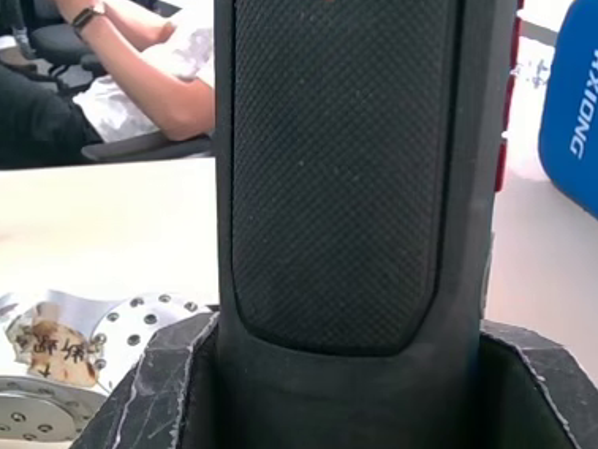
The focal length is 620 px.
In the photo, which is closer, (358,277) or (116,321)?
(358,277)

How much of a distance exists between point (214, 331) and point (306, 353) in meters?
0.018

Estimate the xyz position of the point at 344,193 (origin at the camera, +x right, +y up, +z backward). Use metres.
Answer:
(0.005, 0.003, -0.066)

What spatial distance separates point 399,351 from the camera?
0.228 ft

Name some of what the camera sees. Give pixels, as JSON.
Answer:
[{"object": "table", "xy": [68, 228]}]

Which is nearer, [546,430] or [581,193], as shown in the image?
[546,430]

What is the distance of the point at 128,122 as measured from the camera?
49.73 inches

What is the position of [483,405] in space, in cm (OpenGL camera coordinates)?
(2.4, -2.4, -8.0)

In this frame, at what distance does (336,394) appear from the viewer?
0.071 metres

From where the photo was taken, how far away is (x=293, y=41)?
65 mm

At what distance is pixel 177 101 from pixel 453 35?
1.132 metres

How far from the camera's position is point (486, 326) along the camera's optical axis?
83mm

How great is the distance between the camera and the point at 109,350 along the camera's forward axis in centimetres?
24.0

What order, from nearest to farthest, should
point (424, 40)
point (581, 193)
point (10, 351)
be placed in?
point (424, 40)
point (10, 351)
point (581, 193)

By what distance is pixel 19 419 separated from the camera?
0.236m

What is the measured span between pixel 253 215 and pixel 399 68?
0.022 m

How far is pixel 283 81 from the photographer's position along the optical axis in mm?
66

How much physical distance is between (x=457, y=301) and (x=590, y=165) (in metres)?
0.579
